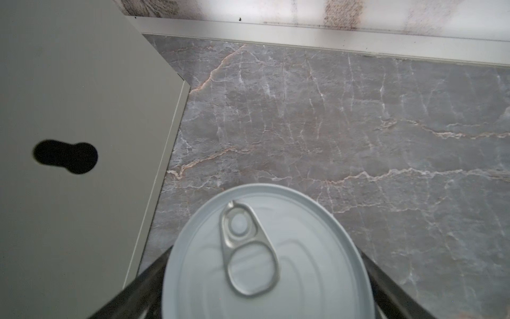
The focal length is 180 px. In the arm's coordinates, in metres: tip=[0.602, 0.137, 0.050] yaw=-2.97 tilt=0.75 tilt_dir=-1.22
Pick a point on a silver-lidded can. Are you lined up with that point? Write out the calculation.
Silver-lidded can: at (264, 258)
Where the gripper would land if lowered straight down: (259, 256)
Error right in the image ≈ 0.007 m
Error up in the image ≈ 0.006 m
Image right, in the arm's axes = (cos(yaw), sin(yaw)) = (cos(-2.97), sin(-2.97)) = (-0.985, -0.171)
Image up, in the arm's axes = (-sin(yaw), cos(yaw)) = (0.171, -0.985)
Move = error right × image right + error up × image up = 0.007 × (-0.985, -0.171) + 0.006 × (0.171, -0.985) = (-0.006, -0.007) m
Target = tip + move = (0.602, 0.137) + (-0.006, -0.007) = (0.596, 0.130) m
Distance to move = √((-0.006)² + (-0.007)²) = 0.009 m
Lined up (within 0.02 m)? 0.009 < 0.02, so yes
